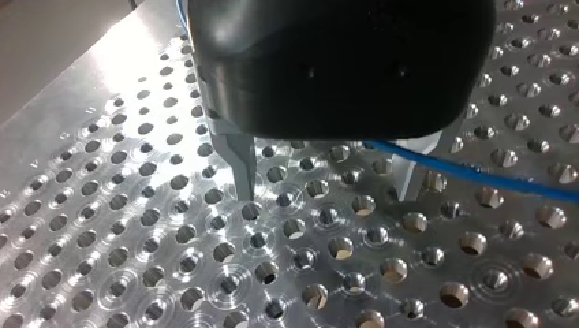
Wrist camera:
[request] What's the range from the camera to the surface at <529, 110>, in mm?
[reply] 171 mm.
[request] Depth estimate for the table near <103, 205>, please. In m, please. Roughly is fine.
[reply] 0.19 m.
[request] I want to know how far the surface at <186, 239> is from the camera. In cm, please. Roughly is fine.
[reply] 17 cm.
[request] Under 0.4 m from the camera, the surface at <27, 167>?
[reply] Yep.
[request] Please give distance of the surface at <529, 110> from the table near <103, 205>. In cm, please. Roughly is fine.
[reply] 19 cm.
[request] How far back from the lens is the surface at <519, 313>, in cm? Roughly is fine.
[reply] 13 cm.
